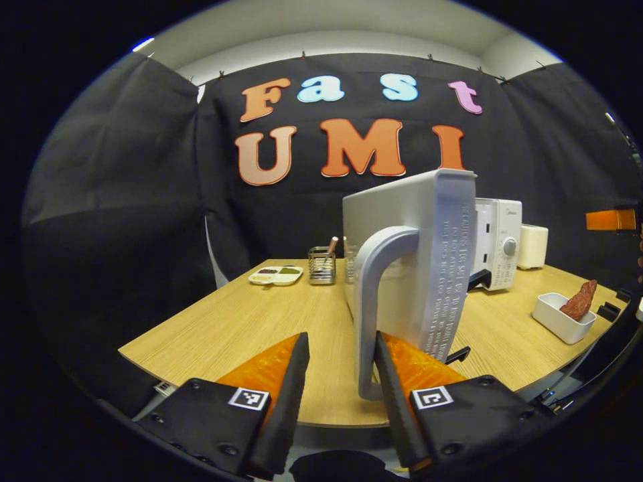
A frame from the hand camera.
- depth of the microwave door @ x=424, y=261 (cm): 10.7
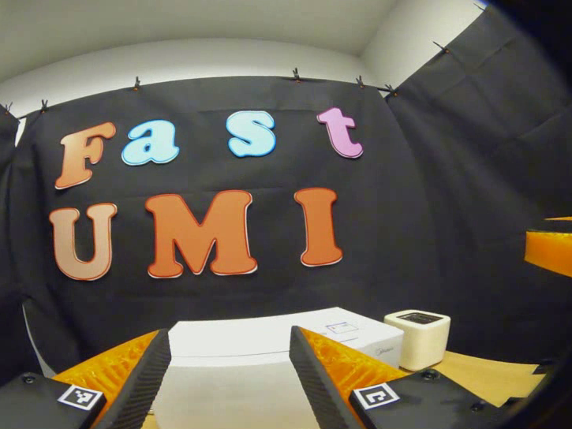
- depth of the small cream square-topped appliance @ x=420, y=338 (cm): 51.5
